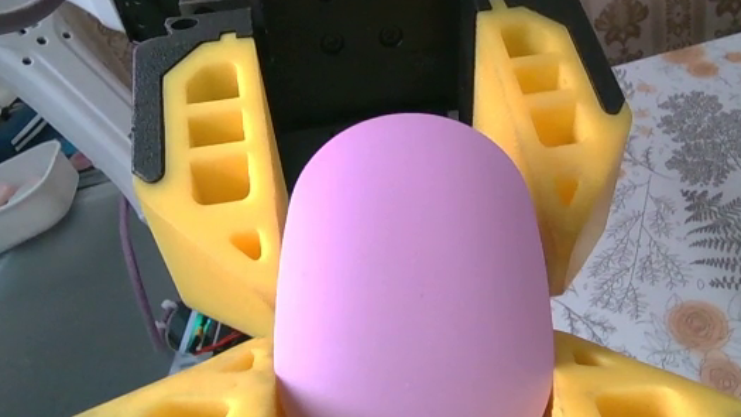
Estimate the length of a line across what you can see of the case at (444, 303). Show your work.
True span ≈ 3.9 cm
Opposite edges: (277, 303), (549, 303)
Span in pixels = 549 - 277 = 272 px
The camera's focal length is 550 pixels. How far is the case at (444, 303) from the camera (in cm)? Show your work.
Distance from the camera = focal length × true span / span in pixels = 550 × 3.9 / 272 = 7.9 cm
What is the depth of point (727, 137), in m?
0.524
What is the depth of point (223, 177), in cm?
10.5
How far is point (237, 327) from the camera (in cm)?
10.2
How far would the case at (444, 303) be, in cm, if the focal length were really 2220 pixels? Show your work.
Distance from the camera = focal length × true span / span in pixels = 2220 × 3.9 / 272 = 31.8 cm
